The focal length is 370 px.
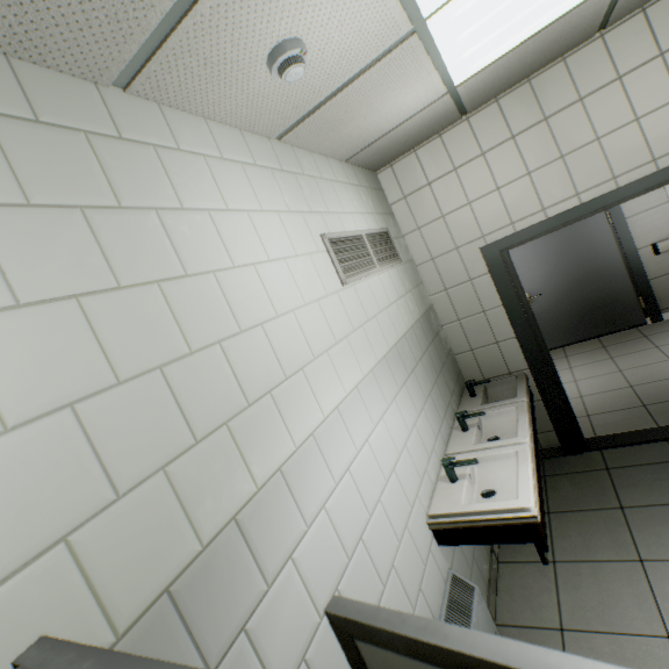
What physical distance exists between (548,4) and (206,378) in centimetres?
262

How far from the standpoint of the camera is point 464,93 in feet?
8.91

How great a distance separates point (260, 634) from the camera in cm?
106

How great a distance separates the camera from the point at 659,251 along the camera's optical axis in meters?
5.42

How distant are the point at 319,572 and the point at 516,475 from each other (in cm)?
151

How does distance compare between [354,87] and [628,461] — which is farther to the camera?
[628,461]

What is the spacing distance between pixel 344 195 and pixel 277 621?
8.26 ft

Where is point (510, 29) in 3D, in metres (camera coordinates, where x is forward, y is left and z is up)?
(2.10, -0.99, 1.72)

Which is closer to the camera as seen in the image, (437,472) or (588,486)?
(437,472)

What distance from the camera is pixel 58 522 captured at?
30.2 inches

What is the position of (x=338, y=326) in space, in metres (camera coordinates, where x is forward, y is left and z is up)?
(2.03, -0.02, 0.04)

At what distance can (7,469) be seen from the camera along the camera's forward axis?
2.38ft

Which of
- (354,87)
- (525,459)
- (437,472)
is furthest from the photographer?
(437,472)

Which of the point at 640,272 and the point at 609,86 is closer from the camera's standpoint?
the point at 609,86

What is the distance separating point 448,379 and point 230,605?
278 centimetres

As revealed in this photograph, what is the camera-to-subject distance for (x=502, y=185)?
3.28m

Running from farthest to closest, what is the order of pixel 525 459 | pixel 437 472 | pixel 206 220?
pixel 437 472, pixel 525 459, pixel 206 220

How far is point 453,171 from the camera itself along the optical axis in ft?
11.2

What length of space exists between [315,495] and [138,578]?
70 cm

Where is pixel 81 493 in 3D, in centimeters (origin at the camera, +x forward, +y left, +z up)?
(82, 56, -35)

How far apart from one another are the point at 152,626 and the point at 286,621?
1.50 ft

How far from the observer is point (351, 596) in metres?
1.43

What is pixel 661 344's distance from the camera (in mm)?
4974
